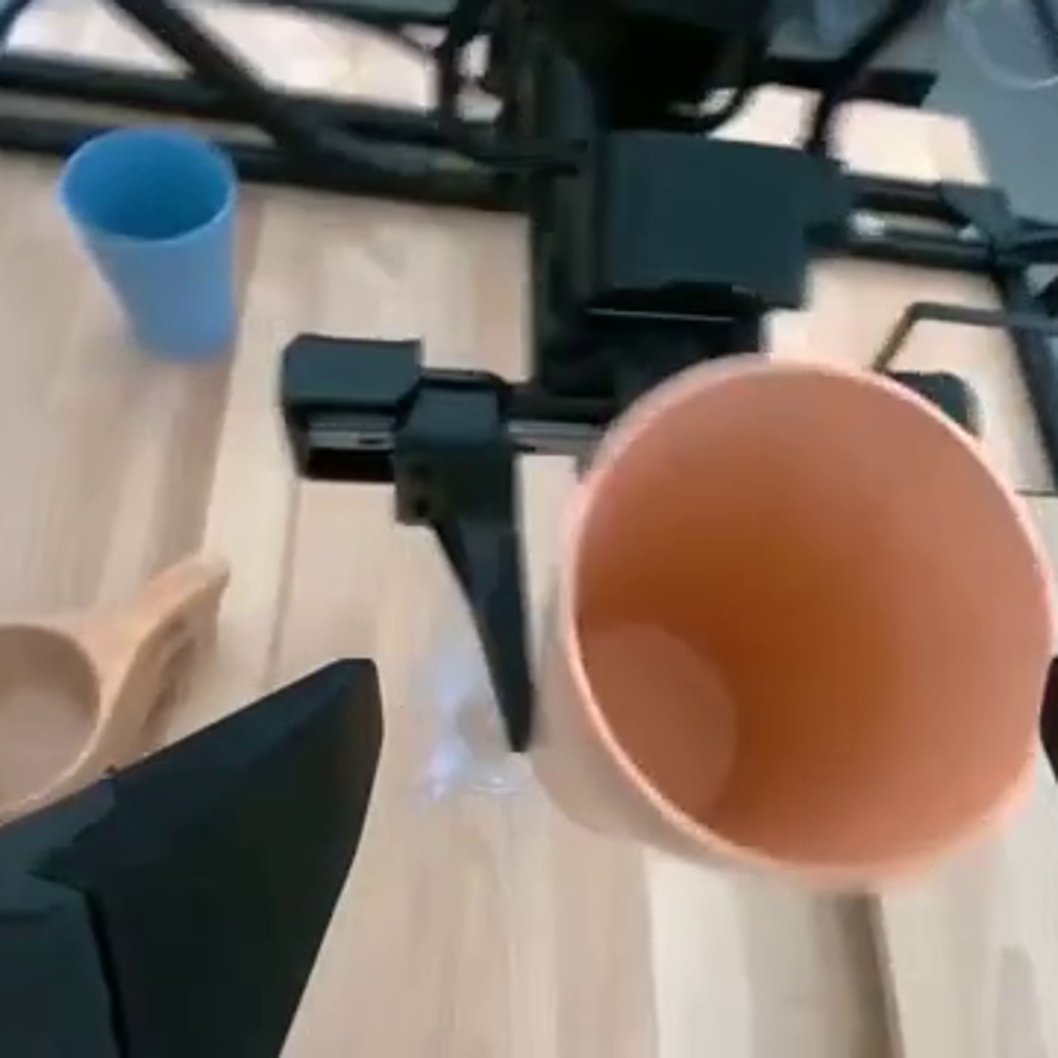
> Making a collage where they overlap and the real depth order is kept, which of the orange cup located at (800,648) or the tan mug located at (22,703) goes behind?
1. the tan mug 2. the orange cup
1
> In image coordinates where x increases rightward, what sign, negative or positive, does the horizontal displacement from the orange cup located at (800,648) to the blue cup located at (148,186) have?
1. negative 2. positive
1
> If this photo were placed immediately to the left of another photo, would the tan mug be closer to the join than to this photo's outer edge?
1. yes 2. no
2
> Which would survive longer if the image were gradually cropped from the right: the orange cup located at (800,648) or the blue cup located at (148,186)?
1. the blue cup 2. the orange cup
1
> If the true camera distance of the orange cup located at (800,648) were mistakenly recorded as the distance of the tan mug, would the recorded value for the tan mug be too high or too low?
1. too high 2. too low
2
